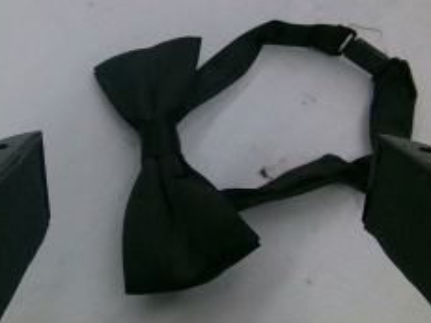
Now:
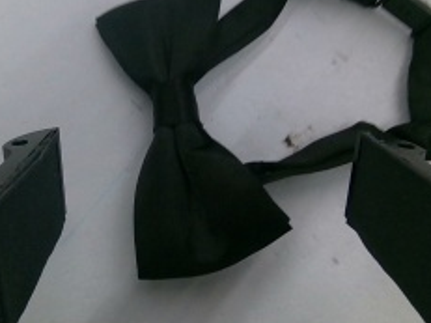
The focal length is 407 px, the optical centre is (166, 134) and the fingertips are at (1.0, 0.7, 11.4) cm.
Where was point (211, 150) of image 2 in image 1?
[190, 177]
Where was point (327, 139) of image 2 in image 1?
[297, 169]
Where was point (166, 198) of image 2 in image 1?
[151, 220]
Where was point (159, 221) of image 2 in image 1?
[144, 240]
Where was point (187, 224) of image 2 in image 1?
[169, 243]
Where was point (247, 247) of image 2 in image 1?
[221, 264]
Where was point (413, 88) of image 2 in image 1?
[374, 125]
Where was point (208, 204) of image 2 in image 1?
[187, 225]
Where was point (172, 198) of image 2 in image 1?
[156, 220]
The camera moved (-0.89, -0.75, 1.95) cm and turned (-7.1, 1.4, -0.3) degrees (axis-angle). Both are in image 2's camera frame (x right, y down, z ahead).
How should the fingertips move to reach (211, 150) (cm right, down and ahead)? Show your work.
In image 1: (190, 177)
Lens distortion: small
Without the rotation = (190, 177) rotated by (7.1, -1.4, 0.3) degrees = (180, 126)
Shift in x = 180 - 211 = -31 px
Pixels from centre = 180 - 166 = 14 px
Depth = (focal length * move right - pixels from centre * move ahead) / shift = (407 * (-0.89) - 14 * 1.95) / (-31) = (-362.23 - 27.3) / (-31) = -389.53 / (-31) = 12.6 cm
Right of the camera = (x - centre x) * depth / focal length = (211 - 166) * 12.6 / 407 = 1.4 cm
Down from the camera = (y - centre y) * depth / focal length = (150 - 134) * 12.6 / 407 = 0.5 cm
Offset = (right, down, depth) - fingertips = (1.4, 0.5, 12.6) - (1.0, 0.7, 11.4) = (0.4, -0.2, 1.2) cm
Would the fingertips close on that exact spot? maybe
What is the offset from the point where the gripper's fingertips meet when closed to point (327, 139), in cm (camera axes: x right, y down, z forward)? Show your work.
In image 1: (297, 169)
Lens distortion: small
Without the rotation = (297, 169) rotated by (7.1, -1.4, 0.3) degrees = (286, 119)
Shift in x = 286 - 327 = -41 px
Pixels from centre = 286 - 166 = 120 px
Depth = (focal length * move right - pixels from centre * move ahead) / shift = (407 * (-0.89) - 120 * 1.95) / (-41) = (-362.23 - 234) / (-41) = -596.23 / (-41) = 14.5 cm
Right of the camera = (x - centre x) * depth / focal length = (327 - 166) * 14.5 / 407 = 5.7 cm
Down from the camera = (y - centre y) * depth / focal length = (139 - 134) * 14.5 / 407 = 0.2 cm
Offset = (right, down, depth) - fingertips = (5.7, 0.2, 14.5) - (1.0, 0.7, 11.4) = (4.7, -0.5, 3.1) cm
Would the fingertips close on that exact spot? no
